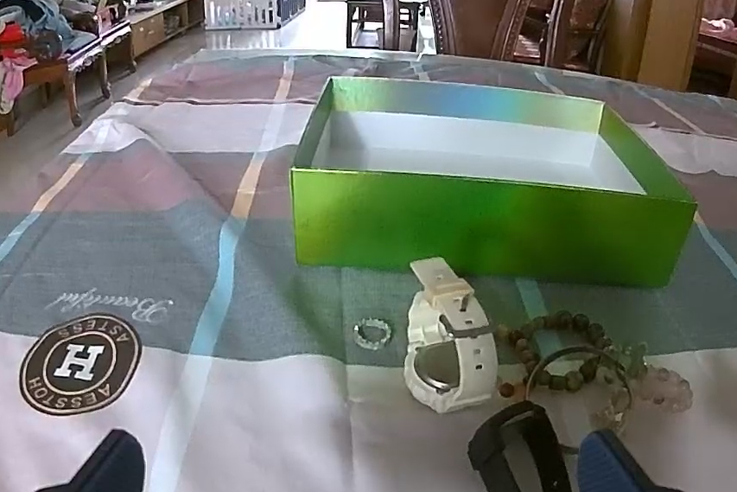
Prompt: How long is the white watch at its longest point?
Response: Around 0.070 m, longest side.

Prompt: How far do you reckon the white watch @ (x=436, y=374) is from the round badge @ (x=81, y=362)?
Response: Approximately 0.202 m.

Prompt: Range to the round badge @ (x=81, y=362)?
Response: The depth is 0.279 m.

Prompt: Which has more distance from the camera: the green box or the white watch?
Response: The farther one is the green box.

